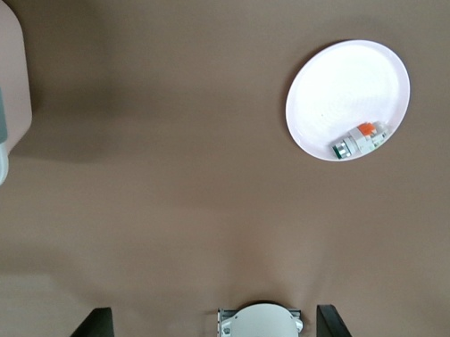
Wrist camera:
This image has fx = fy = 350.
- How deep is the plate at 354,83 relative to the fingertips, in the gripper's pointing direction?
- approx. 36.5 centimeters
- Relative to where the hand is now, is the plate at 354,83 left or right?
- right
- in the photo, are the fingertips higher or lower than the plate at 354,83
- lower
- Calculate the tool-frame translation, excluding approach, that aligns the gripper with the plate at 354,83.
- right 18.6 centimeters, up 17.2 centimeters
